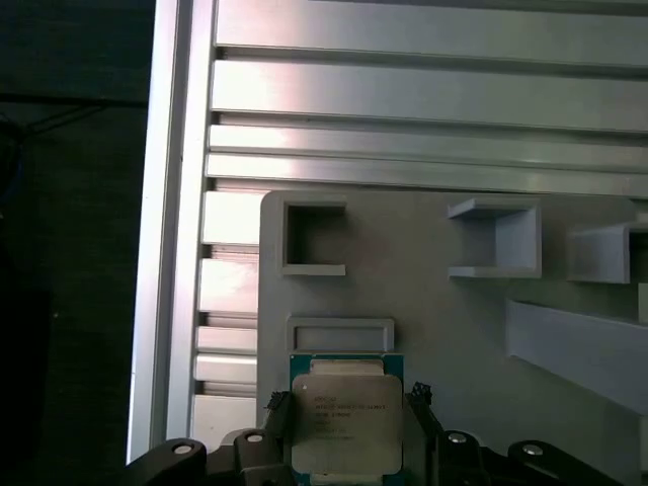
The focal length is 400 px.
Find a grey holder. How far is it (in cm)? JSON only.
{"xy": [502, 242], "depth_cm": 22.0}
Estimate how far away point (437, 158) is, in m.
0.24
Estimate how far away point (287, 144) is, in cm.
23.9
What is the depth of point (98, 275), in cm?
107.0
